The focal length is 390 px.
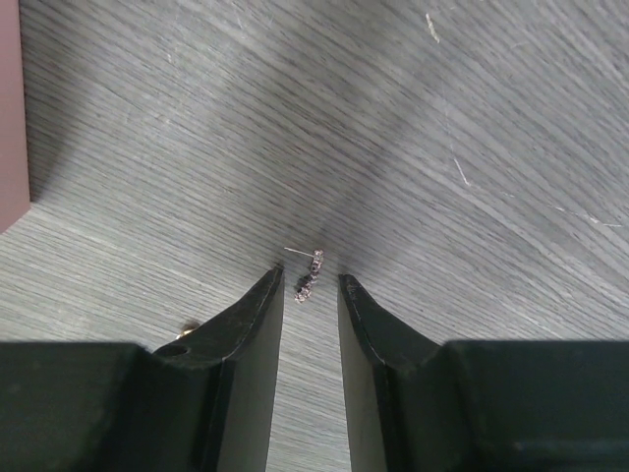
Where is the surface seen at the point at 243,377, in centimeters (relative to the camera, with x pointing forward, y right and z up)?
(6.8, -1.3, -2.5)

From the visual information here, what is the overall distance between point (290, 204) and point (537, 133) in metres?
0.085

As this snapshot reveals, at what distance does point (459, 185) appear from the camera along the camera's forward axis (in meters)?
0.134

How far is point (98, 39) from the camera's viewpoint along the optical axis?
10.3cm

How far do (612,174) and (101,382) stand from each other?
16.5 centimetres

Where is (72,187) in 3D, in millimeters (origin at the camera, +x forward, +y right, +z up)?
(125, -80, 16)

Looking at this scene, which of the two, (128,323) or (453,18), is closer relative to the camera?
(453,18)

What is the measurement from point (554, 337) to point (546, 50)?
0.433 feet

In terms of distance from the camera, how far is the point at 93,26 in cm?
10.1

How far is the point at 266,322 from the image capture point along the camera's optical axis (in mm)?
98

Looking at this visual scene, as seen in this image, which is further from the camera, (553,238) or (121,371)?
(553,238)

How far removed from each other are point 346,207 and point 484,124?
0.052m

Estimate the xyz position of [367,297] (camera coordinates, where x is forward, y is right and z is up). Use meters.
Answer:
(0.113, 0.015, -0.018)

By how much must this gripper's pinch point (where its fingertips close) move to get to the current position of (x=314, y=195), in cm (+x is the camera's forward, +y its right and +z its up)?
(-1.7, 0.2, 3.2)

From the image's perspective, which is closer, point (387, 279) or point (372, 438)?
point (372, 438)

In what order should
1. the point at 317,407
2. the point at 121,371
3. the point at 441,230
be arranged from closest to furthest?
the point at 121,371 → the point at 441,230 → the point at 317,407

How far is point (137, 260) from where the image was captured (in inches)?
5.59

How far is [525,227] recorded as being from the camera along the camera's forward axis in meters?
0.146

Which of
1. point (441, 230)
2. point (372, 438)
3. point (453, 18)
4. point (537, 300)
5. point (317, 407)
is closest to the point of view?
point (372, 438)

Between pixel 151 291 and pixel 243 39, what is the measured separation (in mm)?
99

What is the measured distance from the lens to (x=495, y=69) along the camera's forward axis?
0.114 metres

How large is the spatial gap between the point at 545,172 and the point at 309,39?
0.093 meters

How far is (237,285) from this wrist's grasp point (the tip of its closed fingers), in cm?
2.8

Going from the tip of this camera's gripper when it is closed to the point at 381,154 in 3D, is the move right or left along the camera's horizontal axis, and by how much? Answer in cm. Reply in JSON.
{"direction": "right", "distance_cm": 2.4}

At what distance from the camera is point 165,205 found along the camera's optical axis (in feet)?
0.429

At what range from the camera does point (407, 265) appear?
0.152 m

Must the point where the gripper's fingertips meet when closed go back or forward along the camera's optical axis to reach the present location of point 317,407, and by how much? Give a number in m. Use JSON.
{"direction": "forward", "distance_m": 0.049}
